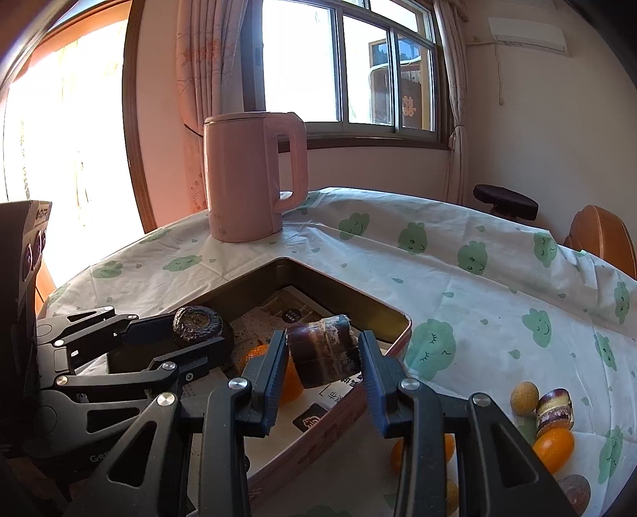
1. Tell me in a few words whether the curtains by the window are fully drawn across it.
No, they're open.
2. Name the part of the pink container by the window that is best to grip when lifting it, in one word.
Handle
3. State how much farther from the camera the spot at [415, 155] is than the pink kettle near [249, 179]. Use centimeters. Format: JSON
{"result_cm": 127.2}
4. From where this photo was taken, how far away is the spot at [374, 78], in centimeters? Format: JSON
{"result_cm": 127.3}
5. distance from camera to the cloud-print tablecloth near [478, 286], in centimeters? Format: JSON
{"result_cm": 25.8}
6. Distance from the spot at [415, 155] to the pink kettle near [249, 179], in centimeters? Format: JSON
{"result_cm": 170.4}
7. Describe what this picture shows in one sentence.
Black gripper jaws hold a brown, wrapped cylindrical item over a shallow box on a table with a green-patterned white cloth, with a pink kettle and a bright window behind.
